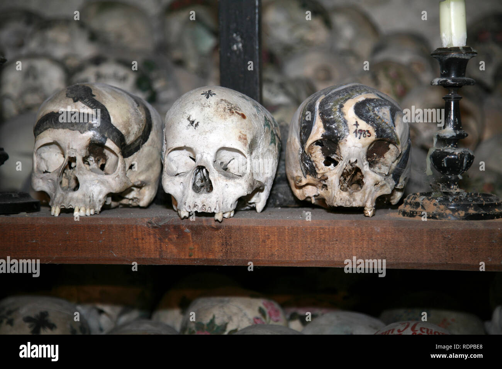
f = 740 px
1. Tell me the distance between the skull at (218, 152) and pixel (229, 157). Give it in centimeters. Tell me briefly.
About 1.6 cm.
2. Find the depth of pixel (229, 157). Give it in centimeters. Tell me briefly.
I'd estimate 89.3 cm.
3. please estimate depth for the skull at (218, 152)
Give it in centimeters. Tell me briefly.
It's about 88.7 cm away.
